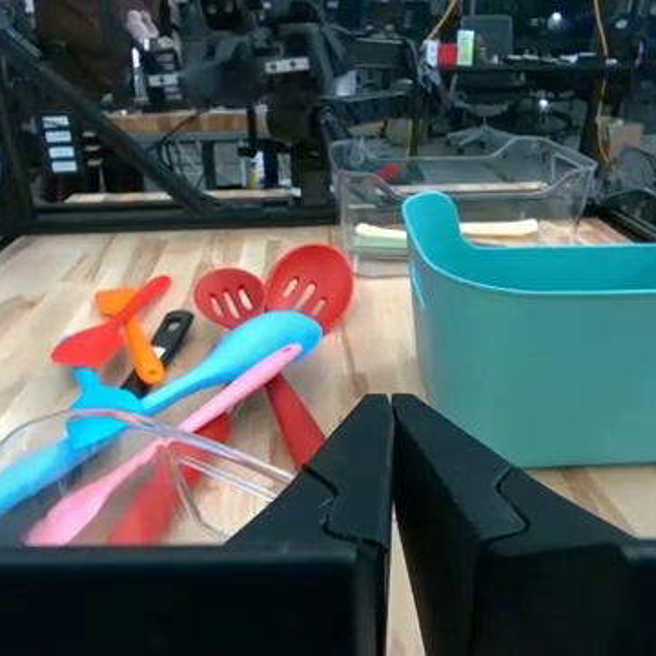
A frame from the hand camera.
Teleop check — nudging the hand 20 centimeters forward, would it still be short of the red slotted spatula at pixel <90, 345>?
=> Yes.
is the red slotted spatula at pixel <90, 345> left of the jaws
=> Yes.
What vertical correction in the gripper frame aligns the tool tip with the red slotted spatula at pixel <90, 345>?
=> Down 11.0 centimeters.
